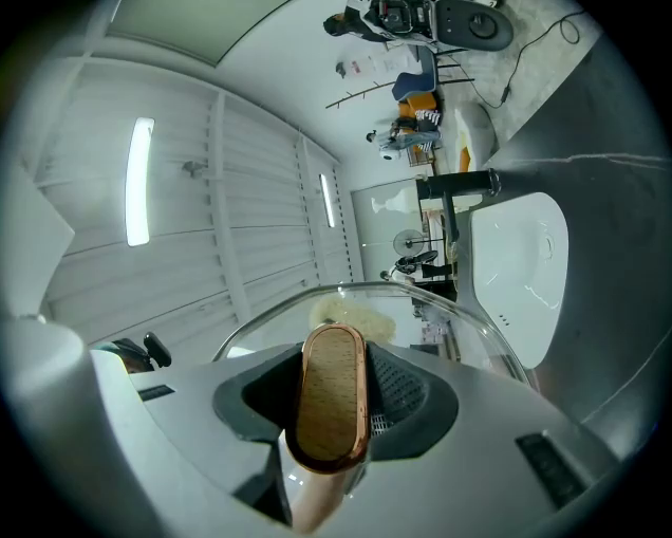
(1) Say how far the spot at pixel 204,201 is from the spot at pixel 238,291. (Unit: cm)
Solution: 114.6 cm.
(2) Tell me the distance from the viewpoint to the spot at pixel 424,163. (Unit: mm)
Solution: 3332 mm.
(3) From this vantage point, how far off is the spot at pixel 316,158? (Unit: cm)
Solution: 367.3 cm.
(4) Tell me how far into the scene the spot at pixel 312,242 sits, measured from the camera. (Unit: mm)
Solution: 3385 mm.
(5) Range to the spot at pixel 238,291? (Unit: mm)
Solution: 1701 mm.
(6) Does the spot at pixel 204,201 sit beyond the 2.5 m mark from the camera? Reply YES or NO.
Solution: NO.
